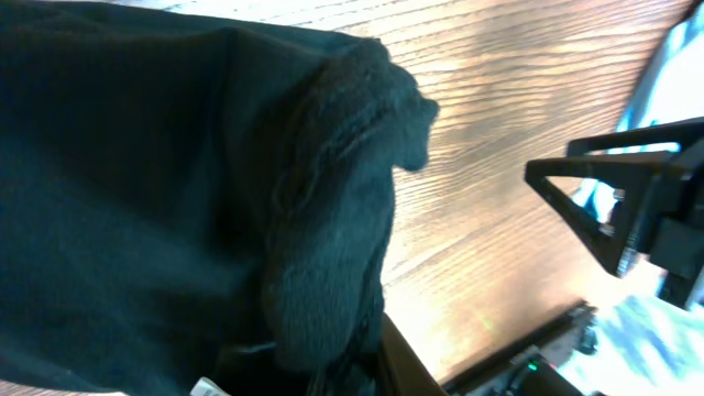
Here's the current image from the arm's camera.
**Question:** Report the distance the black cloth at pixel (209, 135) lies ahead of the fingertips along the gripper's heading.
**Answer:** 11.6 cm

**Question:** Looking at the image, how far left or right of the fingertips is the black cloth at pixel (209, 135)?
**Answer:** left 7.7 cm

